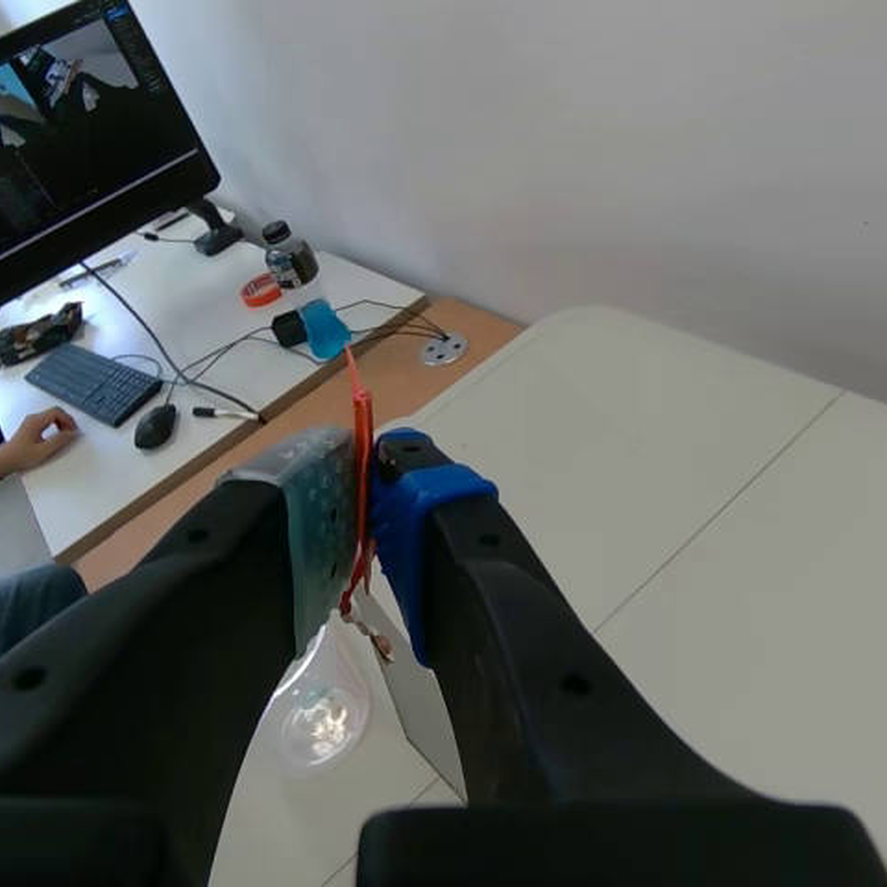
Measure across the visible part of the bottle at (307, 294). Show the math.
Real size ≈ 22.6 cm
Edge pixels: (272, 222), (337, 353)
Apparent size = sqrt((337 - 272)^2 + (353 - 222)^2) = 146 px
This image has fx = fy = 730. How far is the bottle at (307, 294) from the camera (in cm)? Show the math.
Depth = focal length * real size / apparent size = 730 * 22.6 / 146 = 113.0 cm
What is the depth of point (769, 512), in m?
0.463
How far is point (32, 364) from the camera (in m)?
1.506
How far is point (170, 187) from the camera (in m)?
1.393
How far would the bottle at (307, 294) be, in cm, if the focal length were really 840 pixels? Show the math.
Depth = focal length * real size / apparent size = 840 * 22.6 / 146 = 130.0 cm
